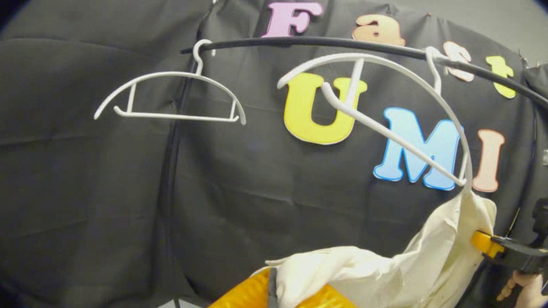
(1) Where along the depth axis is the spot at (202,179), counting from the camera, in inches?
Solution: 36.5 inches
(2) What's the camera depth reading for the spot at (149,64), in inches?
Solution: 31.2 inches
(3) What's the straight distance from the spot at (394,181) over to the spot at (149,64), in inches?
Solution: 46.8 inches
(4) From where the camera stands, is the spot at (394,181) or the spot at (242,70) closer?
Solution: the spot at (394,181)
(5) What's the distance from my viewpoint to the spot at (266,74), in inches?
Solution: 33.3 inches
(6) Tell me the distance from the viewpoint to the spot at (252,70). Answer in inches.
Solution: 33.9 inches
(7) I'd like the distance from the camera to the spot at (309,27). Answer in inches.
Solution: 33.4 inches
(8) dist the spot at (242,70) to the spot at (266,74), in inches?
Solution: 4.5 inches
